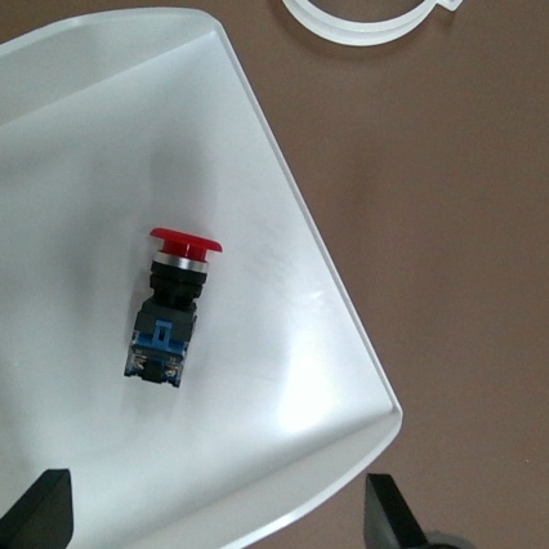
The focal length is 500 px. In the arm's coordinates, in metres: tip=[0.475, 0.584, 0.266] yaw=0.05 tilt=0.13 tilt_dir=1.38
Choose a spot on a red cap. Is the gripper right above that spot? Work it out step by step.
Red cap: pixel (182, 244)
Going straight down, the gripper lands at: (228, 404)
Error right in the image ≈ -0.023 m
Error up in the image ≈ 0.093 m
Image right, in the arm's axes = (cos(yaw), sin(yaw)) = (cos(0.05), sin(0.05)) = (0.999, 0.050)
Image up, in the arm's axes = (-sin(yaw), cos(yaw)) = (-0.050, 0.999)
Move = error right × image right + error up × image up = -0.023 × (0.999, 0.050) + 0.093 × (-0.050, 0.999) = (-0.028, 0.092) m
New position = tip + move = (0.475, 0.584) + (-0.028, 0.092) = (0.447, 0.676) m
Length of the move = √((-0.028)² + 0.092²) = 0.096 m
Lined up (within 0.02 m)? 0.096 ≥ 0.02, so no
